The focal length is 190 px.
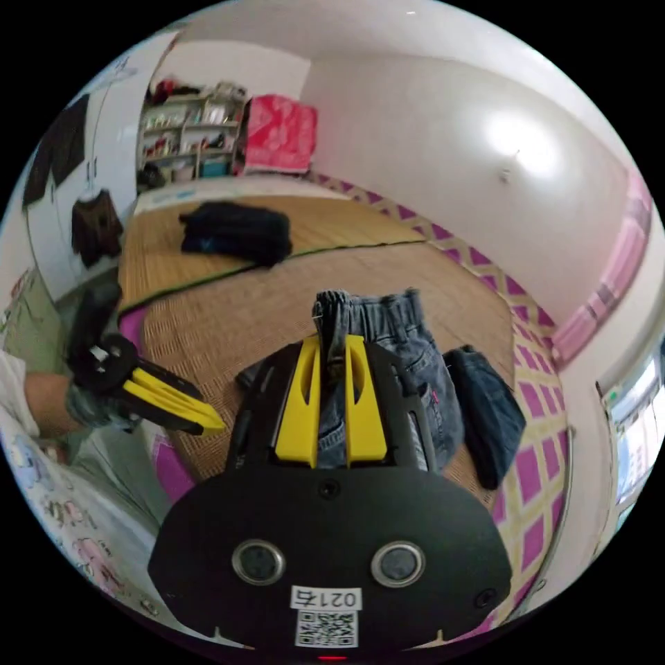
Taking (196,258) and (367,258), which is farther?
(367,258)

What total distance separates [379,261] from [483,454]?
2.432 ft

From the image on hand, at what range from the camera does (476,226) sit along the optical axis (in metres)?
1.143

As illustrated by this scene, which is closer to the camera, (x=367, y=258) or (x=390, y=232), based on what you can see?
(x=367, y=258)

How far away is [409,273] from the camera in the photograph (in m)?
0.780

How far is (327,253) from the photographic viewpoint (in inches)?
26.29

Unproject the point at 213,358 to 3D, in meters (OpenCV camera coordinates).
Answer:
(-0.206, 0.038, 0.306)

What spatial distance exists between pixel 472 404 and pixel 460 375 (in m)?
0.071

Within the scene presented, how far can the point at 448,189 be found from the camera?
1151 millimetres

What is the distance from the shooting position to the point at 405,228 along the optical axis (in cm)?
140.3

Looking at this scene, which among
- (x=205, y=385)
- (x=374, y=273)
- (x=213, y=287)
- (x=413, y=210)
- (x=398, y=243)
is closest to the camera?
(x=205, y=385)

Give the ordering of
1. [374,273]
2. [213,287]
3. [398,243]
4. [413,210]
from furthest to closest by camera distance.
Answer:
[413,210]
[398,243]
[374,273]
[213,287]

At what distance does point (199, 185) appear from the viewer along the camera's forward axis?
1.146 metres

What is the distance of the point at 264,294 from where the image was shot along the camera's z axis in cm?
44.4

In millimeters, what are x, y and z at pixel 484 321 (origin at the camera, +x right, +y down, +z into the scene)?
(714, -70, 746)

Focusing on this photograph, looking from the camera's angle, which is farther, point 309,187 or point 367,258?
point 309,187

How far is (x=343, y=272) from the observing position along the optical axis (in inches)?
23.96

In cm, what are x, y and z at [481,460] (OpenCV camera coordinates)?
(31.1, 25.5, 28.3)

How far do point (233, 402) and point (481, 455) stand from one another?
483mm

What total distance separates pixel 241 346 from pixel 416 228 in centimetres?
176.6

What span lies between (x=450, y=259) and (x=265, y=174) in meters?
2.089

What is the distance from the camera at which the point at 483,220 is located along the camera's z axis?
1.081 meters

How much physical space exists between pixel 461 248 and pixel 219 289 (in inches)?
67.64
